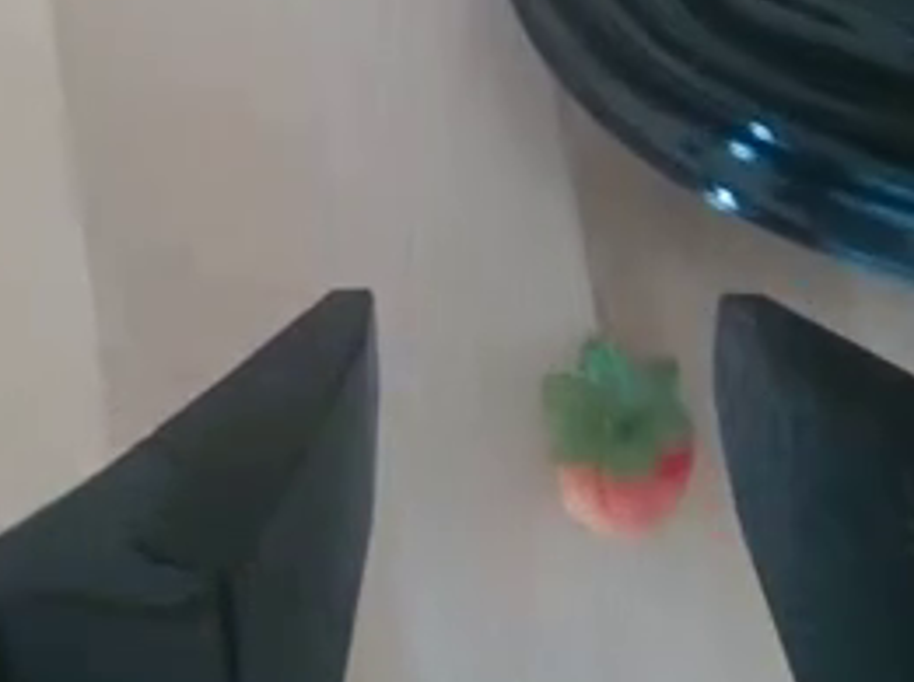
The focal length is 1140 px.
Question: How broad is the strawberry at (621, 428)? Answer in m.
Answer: Just about 0.023 meters.

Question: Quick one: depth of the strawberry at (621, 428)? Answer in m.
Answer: 0.194 meters, roughly.

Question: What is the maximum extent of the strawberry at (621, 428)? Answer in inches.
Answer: I make the strawberry at (621, 428) about 1.3 inches.

